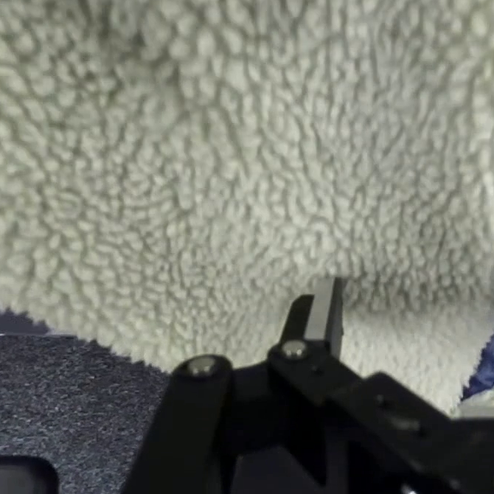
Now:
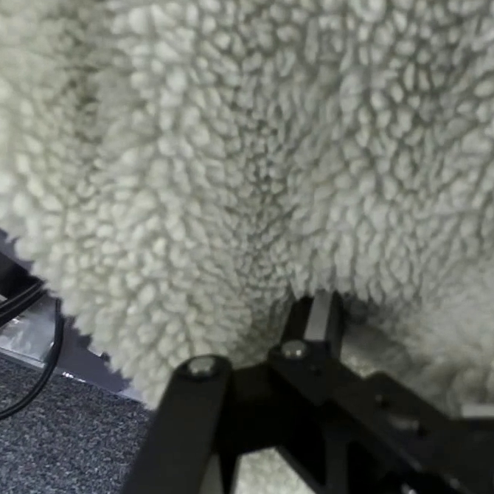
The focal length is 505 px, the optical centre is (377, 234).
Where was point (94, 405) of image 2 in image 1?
[28, 353]
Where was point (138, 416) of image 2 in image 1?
[79, 349]
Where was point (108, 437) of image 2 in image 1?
[56, 377]
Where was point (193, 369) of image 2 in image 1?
on the gripper
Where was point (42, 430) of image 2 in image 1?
out of view
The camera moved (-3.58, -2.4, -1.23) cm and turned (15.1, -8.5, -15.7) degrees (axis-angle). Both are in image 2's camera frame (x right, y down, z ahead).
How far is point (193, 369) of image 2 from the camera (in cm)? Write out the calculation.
In image 1: it moves with the camera, so can't triangulate
Depth ≈ 10.5 cm
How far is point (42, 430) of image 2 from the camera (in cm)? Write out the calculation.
In image 1: out of view, so can't triangulate
Depth ≈ 96.9 cm
